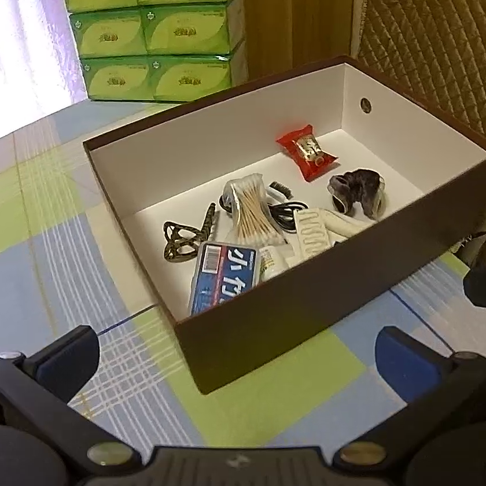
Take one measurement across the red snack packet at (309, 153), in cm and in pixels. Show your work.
Physical size ≈ 6.5 cm
Opposite edges: (292, 131), (323, 172)
Size in the image = √((323 - 292)² + (172 - 131)²) = 51 px
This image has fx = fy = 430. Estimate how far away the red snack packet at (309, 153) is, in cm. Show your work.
Depth = focal length · physical size / size in the image = 430 · 6.5 / 51 = 54.8 cm
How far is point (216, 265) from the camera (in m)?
0.381
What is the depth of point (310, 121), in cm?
55.0
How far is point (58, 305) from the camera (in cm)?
41.4
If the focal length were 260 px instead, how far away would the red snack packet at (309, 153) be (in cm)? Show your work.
Depth = focal length · physical size / size in the image = 260 · 6.5 / 51 = 33.1 cm
